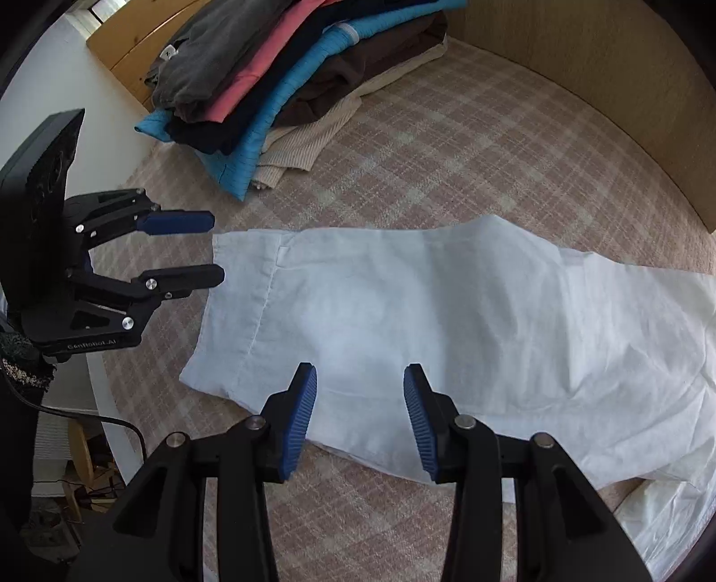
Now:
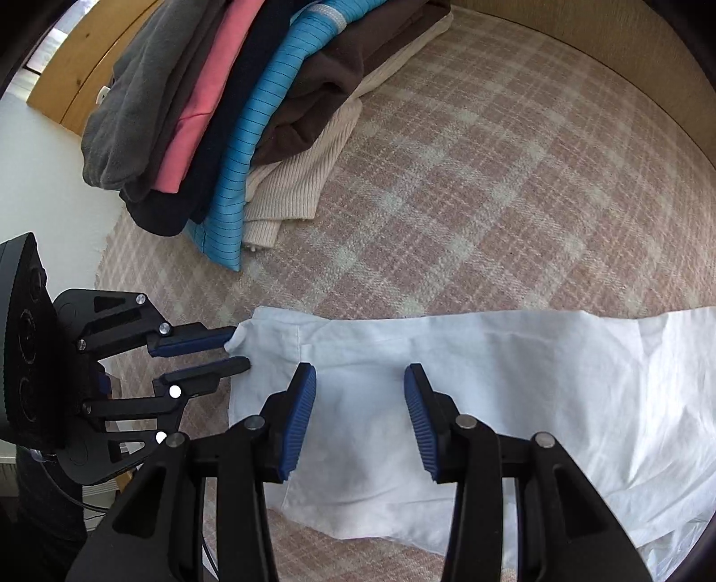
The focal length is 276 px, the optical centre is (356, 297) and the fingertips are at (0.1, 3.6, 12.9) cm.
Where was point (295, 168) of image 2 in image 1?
[303, 134]
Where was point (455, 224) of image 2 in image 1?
[412, 180]
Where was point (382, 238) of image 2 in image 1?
[357, 186]
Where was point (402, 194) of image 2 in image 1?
[377, 160]
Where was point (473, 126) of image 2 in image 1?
[439, 122]
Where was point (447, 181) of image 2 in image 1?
[411, 154]
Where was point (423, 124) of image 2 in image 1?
[402, 118]
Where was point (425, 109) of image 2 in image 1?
[406, 109]
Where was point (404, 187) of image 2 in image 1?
[379, 155]
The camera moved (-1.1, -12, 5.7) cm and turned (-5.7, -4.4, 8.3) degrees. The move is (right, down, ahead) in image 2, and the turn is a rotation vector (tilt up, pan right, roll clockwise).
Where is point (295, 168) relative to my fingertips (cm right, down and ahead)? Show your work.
Match in image 1: (303, 134)
Lens distortion: too large to triangulate
Depth by eye: about 14.0 cm
Right of the camera: about -3.5 cm
Down from the camera: about -7.3 cm
From the fingertips = (right, down, depth) - fingertips = (-3.5, -7.3, 14.0) - (0.1, 3.6, 12.9) = (-3.6, -10.9, 1.1) cm
Would closing now pinch that exact spot? no
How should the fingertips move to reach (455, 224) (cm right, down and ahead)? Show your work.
Match in image 1: (412, 180)
Lens distortion: too large to triangulate
Depth by eye: about 11.0 cm
Right of the camera: about 4.2 cm
Down from the camera: about -3.1 cm
From the fingertips = (right, down, depth) - fingertips = (4.2, -3.1, 11.0) - (0.1, 3.6, 12.9) = (4.1, -6.7, -1.9) cm
Would closing now pinch that exact spot? no
